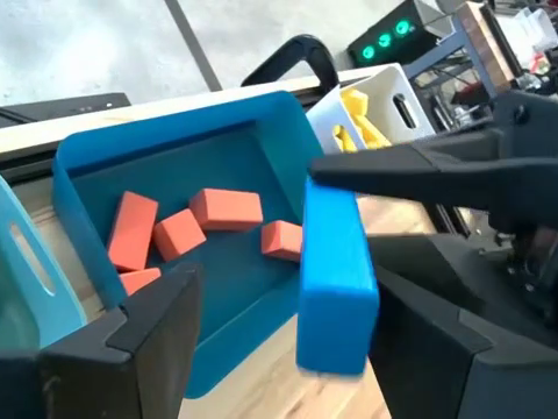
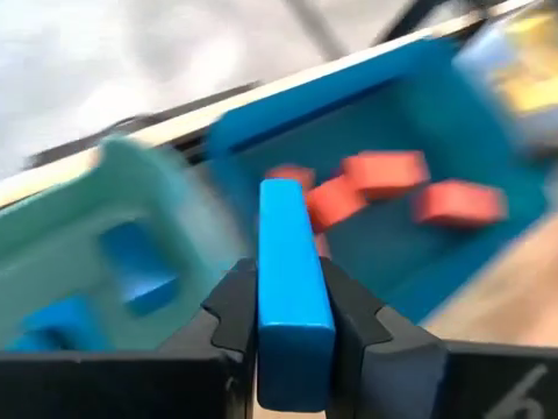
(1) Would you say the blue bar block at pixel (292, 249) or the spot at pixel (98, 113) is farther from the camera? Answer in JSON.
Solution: {"value": "spot at pixel (98, 113)"}
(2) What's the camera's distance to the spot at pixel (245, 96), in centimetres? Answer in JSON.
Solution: {"value_cm": 33.0}
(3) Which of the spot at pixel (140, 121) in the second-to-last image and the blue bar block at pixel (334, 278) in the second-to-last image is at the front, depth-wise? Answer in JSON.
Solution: {"value": "blue bar block at pixel (334, 278) in the second-to-last image"}
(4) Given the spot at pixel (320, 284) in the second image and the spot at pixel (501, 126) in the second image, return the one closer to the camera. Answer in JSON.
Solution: {"value": "spot at pixel (320, 284) in the second image"}
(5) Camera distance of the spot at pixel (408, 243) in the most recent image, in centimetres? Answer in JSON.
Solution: {"value_cm": 34.5}
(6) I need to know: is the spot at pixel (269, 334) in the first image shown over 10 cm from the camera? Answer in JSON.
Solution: {"value": true}
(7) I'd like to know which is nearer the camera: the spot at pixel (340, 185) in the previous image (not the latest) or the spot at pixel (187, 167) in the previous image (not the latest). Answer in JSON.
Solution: {"value": "spot at pixel (340, 185) in the previous image (not the latest)"}
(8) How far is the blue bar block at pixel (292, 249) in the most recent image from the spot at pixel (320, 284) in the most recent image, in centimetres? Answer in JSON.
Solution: {"value_cm": 1.4}
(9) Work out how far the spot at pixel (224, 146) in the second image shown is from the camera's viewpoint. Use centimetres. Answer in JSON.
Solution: {"value_cm": 29.3}
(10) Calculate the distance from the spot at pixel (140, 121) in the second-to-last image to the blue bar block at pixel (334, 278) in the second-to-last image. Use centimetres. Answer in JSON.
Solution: {"value_cm": 22.8}
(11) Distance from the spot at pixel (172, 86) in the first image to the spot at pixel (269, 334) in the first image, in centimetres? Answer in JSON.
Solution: {"value_cm": 135.1}
